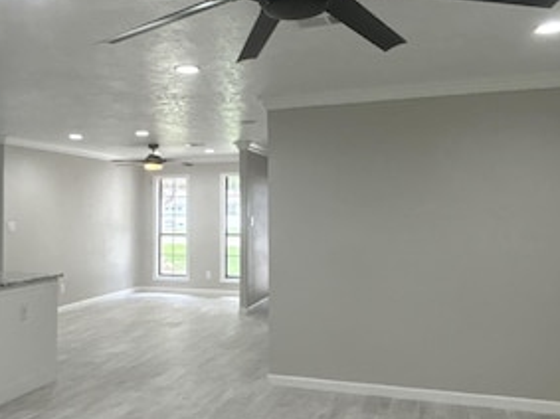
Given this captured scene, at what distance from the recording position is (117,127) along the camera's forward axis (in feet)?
20.4

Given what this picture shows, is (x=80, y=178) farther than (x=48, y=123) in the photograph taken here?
Yes

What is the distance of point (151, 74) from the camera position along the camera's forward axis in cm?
383

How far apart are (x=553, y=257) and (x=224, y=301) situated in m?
5.71

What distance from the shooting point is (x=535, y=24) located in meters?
3.14

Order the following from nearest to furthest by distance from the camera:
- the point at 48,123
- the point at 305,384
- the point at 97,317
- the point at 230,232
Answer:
1. the point at 305,384
2. the point at 48,123
3. the point at 97,317
4. the point at 230,232

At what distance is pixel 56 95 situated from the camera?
15.0 feet

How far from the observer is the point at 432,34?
3.26m

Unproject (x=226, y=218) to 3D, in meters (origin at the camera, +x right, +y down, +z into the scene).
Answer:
(-0.93, 0.14, 9.85)

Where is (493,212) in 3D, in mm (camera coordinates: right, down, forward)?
(1509, 13, 4475)

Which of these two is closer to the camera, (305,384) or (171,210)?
(305,384)

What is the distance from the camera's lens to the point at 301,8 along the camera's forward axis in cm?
148

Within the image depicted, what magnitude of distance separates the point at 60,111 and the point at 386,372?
3.60 meters

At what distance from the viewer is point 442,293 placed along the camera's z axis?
4553mm

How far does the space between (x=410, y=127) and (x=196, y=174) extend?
5773mm

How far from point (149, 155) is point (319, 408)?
480 cm

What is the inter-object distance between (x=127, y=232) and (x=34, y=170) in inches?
97.8

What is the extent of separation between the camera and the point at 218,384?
16.0 ft

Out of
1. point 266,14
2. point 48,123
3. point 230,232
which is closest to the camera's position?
point 266,14

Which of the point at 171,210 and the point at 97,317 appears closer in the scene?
the point at 97,317

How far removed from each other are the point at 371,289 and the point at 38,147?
205 inches

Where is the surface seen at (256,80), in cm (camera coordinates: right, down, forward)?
(-18, -92, 415)

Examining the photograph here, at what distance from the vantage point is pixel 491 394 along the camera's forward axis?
4.48 metres
